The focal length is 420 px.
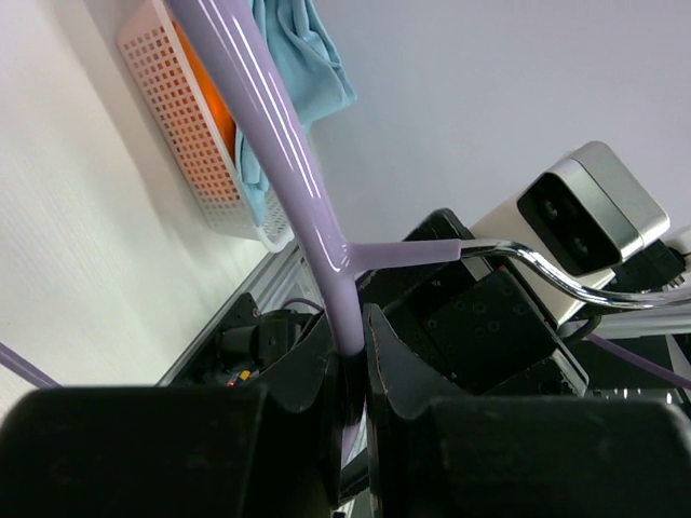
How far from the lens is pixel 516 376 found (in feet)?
0.579

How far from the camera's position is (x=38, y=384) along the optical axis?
1.199 feet

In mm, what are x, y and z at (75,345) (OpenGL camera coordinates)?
(-265, -83, -401)

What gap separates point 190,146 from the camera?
1.712 ft

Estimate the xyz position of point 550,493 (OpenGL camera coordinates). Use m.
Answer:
(0.014, -0.016, -0.029)

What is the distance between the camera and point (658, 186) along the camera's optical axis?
2.070 feet

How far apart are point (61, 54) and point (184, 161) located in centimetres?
16.5

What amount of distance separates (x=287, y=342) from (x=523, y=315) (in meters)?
0.376

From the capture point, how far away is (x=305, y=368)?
0.089 m

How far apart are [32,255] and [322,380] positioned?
40.6 centimetres

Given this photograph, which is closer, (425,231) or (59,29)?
(425,231)

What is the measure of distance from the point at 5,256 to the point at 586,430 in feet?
1.477

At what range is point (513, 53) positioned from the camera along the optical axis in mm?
590

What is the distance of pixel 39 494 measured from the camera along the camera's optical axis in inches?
1.18

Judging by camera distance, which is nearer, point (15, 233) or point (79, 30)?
point (15, 233)

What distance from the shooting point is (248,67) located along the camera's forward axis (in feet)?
0.227

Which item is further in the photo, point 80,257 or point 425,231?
point 80,257
